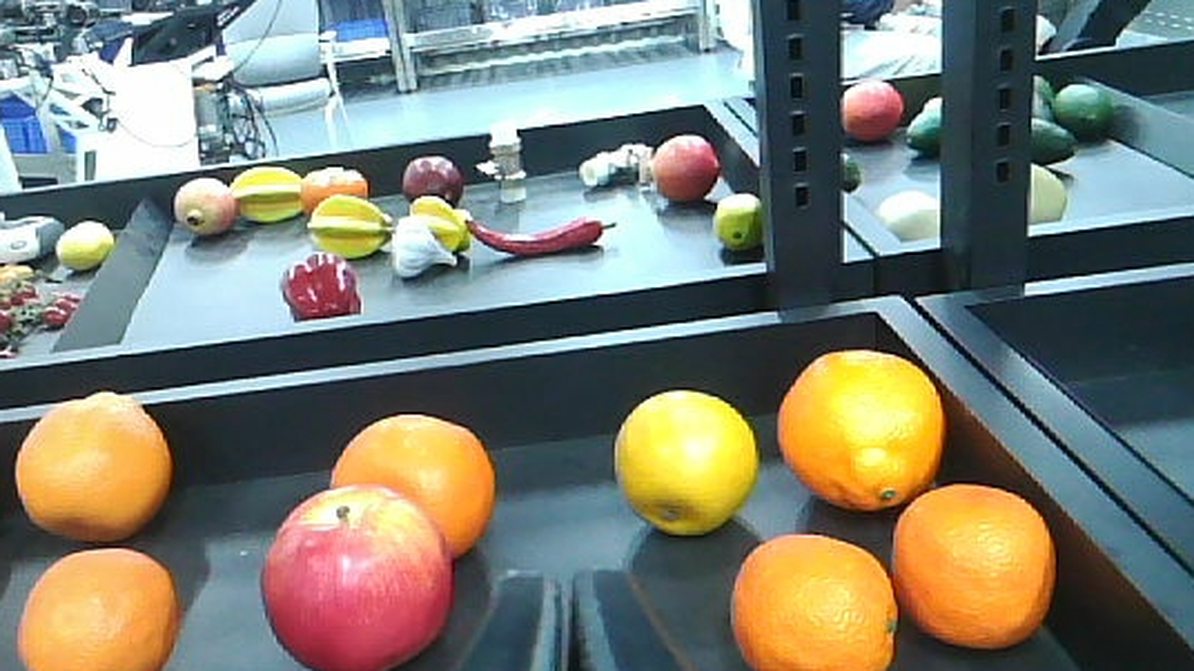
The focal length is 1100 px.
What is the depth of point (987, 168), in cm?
75.0
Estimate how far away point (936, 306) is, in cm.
75.4
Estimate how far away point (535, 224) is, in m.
1.319
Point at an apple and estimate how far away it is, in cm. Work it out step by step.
Position in the image: (355, 580)
Opposite edges: (269, 623), (443, 536)
Size in pixels = sqrt((443 - 269)^2 + (623 - 536)^2) = 195 px
True size: about 9.3 cm
Depth = focal length * true size / size in pixels = 1100 * 9.3 / 195 = 52.5 cm
